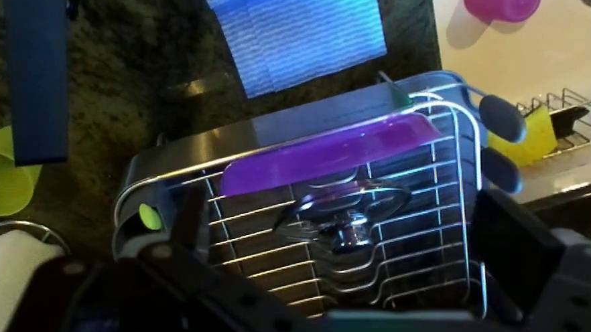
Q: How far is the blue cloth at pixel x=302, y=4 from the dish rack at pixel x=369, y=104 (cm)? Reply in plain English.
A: In the real scene, the blue cloth at pixel x=302, y=4 and the dish rack at pixel x=369, y=104 are separated by 12.6 centimetres, point to point.
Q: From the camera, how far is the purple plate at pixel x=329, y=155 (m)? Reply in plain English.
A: In this image, the depth of the purple plate at pixel x=329, y=155 is roughly 0.332 metres.
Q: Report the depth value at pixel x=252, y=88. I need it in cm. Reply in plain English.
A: Pixel x=252, y=88 lies at roughly 53.4 centimetres from the camera.
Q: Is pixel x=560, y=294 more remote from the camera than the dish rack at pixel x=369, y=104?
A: No
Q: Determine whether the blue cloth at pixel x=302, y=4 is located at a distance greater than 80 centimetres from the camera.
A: No
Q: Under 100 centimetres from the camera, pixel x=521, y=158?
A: Yes
